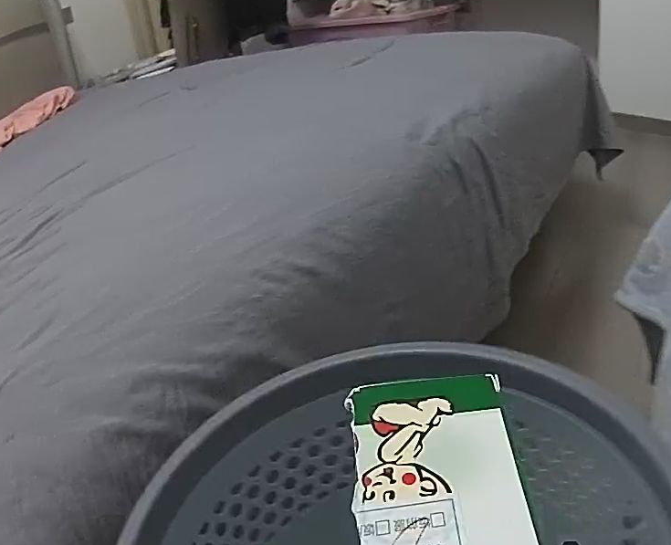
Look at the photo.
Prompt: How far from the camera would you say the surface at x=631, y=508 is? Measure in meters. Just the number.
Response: 0.212

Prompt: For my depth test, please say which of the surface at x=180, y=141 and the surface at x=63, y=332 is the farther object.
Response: surface at x=180, y=141

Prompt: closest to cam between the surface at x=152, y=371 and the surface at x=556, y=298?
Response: surface at x=152, y=371

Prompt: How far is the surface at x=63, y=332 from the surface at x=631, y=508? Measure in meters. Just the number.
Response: 0.387

